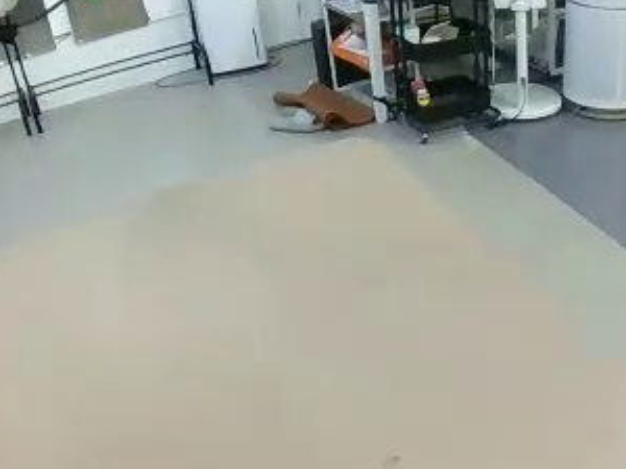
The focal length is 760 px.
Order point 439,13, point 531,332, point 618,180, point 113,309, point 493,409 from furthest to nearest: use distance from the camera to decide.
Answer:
point 439,13 > point 618,180 > point 113,309 > point 531,332 > point 493,409

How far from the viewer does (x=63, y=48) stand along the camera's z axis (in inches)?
154.83

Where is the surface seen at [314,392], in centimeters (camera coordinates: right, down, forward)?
(0.1, 14.2, 65.9)

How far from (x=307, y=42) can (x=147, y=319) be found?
3843 mm

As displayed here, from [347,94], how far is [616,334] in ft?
6.262

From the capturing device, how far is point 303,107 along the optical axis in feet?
11.217

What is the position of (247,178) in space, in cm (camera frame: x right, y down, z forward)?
(-9.2, -8.0, 105.2)

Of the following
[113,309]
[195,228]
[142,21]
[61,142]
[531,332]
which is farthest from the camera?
[142,21]

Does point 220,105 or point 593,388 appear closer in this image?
point 593,388

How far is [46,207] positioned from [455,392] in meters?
2.701

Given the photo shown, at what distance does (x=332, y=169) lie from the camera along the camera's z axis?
1041mm

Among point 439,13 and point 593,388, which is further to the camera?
point 439,13

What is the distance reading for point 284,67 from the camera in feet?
13.358

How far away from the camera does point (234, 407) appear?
0.655 metres

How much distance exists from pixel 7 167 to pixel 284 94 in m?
1.408

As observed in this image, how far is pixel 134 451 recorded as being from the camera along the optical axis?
61.9cm

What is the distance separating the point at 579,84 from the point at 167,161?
1843mm

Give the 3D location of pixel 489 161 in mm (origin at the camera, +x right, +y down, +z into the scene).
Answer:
(699, -297, 2901)

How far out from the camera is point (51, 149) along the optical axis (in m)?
3.592

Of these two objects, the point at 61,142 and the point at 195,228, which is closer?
the point at 195,228

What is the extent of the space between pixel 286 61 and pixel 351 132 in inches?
43.78

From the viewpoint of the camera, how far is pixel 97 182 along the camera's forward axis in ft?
10.349

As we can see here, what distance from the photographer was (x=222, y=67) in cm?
409.8
